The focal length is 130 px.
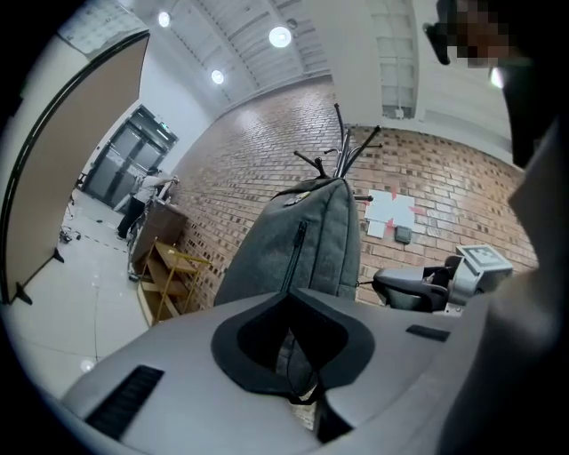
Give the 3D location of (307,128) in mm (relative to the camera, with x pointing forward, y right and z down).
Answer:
(1324, 231, -1100)

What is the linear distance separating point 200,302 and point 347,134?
1559 millimetres

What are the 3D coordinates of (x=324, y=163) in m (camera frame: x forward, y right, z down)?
(1.009, 0.301, -0.502)

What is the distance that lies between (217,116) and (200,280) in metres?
5.75

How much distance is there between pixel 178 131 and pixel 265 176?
4.77m

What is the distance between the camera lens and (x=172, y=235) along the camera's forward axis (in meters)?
1.34

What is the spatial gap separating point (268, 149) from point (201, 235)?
3.980ft

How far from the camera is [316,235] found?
0.20m

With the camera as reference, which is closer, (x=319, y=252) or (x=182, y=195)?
(x=319, y=252)

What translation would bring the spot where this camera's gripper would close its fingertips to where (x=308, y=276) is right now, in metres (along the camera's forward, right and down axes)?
(0.066, 0.021, 0.018)

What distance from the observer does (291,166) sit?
1144 millimetres

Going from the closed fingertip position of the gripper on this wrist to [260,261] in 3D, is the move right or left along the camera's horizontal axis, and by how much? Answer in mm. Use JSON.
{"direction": "left", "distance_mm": 54}

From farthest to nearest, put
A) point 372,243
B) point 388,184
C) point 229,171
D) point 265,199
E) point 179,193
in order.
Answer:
point 179,193 → point 229,171 → point 265,199 → point 388,184 → point 372,243

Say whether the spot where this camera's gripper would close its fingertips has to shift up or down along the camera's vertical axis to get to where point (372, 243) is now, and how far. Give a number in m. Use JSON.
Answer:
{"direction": "down", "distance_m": 0.050}

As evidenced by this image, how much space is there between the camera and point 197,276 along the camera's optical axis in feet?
3.45

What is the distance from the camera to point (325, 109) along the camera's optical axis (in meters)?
1.38

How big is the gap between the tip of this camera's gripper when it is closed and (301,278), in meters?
0.07

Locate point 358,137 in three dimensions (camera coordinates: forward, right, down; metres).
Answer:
(0.984, 0.639, -0.781)

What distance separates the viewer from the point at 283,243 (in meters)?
0.22

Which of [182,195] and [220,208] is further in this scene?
[182,195]

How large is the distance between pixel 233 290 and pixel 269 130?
2051 mm

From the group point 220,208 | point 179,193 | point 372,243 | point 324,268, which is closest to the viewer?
point 324,268

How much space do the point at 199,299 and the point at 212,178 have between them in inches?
61.22

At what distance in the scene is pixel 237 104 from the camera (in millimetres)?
3715

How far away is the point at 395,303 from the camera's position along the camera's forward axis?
0.458 ft

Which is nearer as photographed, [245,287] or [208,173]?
[245,287]

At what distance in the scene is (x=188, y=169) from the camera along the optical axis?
8.519 ft
